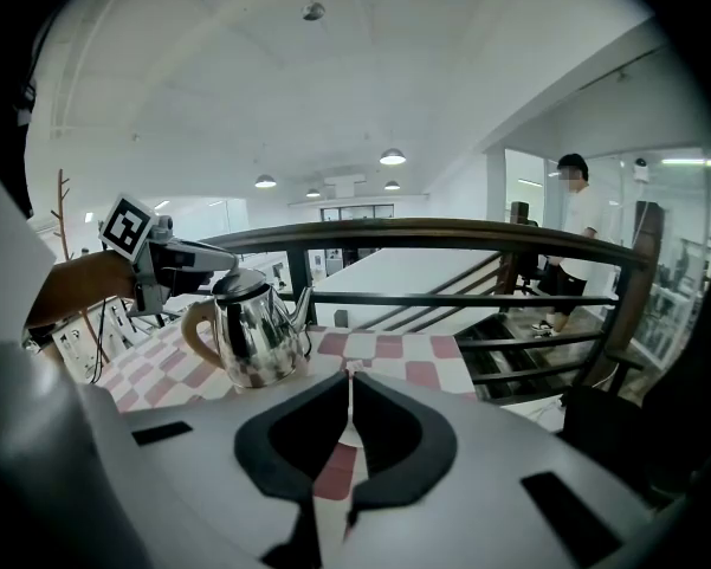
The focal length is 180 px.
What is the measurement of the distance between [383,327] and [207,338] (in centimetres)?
197.0

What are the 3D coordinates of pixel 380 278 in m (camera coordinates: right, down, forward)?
(0.290, -0.070, 2.065)

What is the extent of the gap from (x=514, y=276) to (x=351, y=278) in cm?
186.9

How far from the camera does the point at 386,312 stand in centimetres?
217.9

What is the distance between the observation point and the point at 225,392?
0.904 feet

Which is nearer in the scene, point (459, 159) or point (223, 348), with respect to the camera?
point (223, 348)

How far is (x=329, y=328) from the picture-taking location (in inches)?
19.50

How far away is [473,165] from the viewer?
2384 millimetres

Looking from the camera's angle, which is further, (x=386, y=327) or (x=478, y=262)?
(x=386, y=327)

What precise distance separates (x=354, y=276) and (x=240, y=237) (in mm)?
1617

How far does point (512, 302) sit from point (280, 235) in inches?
29.80

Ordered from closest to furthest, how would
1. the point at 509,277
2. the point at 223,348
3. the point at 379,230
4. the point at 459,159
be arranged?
1. the point at 223,348
2. the point at 379,230
3. the point at 509,277
4. the point at 459,159

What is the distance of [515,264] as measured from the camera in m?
1.562

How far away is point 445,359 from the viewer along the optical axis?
0.353 metres

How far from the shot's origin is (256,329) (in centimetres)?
25.1

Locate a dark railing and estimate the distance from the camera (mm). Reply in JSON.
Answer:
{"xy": [447, 237], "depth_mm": 424}

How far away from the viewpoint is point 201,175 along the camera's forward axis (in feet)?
10.278

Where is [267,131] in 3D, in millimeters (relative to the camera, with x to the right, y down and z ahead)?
(-1826, -3224, 2858)

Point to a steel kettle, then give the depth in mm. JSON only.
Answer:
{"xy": [252, 331], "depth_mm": 248}
